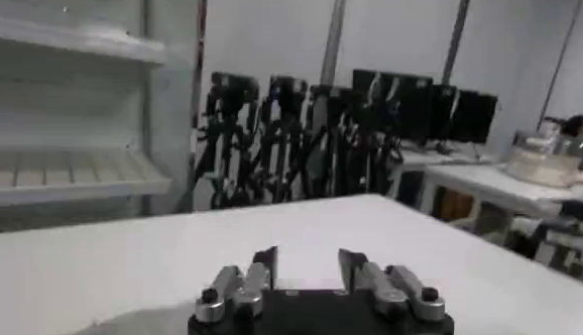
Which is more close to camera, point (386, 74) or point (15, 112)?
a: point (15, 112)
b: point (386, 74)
a

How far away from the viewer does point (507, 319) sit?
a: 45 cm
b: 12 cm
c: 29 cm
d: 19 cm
a

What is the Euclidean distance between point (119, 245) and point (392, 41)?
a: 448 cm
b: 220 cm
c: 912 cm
b

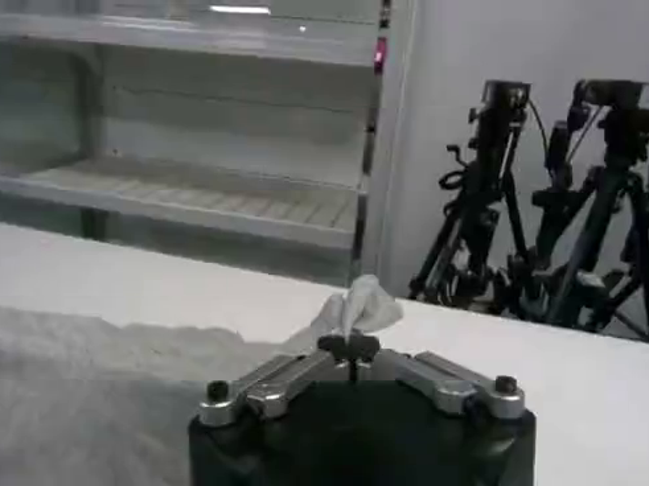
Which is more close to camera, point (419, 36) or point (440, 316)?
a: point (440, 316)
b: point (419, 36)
a

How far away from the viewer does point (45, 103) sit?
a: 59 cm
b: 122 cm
b

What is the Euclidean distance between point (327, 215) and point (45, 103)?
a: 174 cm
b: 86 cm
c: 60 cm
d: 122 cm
b

